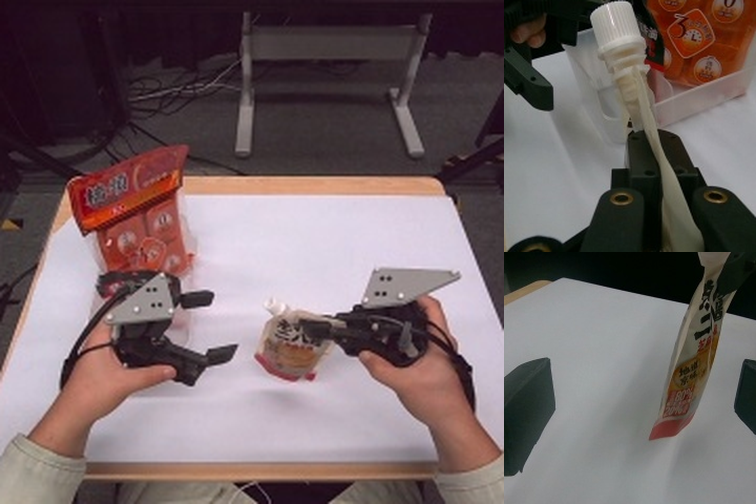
Looking through the camera, the spot at column 755, row 85 is about 0.404 m away.
The depth of the white cap at column 616, row 20 is 0.096 m.
In this image, the depth of the spot at column 638, row 142 is roughly 0.095 m.
